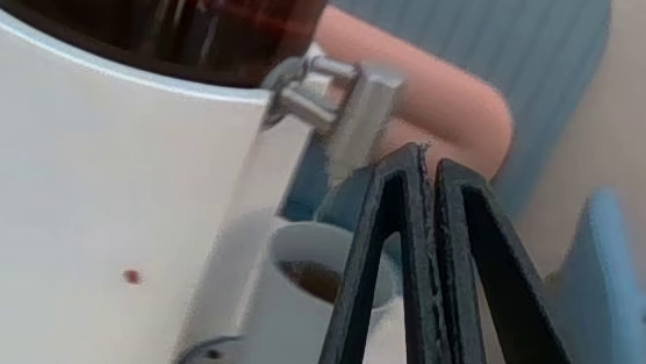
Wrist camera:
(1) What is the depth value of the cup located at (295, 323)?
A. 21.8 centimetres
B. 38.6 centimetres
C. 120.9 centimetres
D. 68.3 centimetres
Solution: B
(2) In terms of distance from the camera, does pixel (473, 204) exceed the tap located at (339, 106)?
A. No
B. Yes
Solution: A
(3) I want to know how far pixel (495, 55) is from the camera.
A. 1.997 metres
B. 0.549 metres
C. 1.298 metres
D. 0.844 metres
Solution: C
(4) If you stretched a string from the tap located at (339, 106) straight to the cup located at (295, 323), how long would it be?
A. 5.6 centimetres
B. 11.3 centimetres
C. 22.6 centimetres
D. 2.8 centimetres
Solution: B
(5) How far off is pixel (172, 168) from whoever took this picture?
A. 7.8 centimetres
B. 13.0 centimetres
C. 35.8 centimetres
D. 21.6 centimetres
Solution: C
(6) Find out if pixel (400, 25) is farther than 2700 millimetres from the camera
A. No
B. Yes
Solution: A
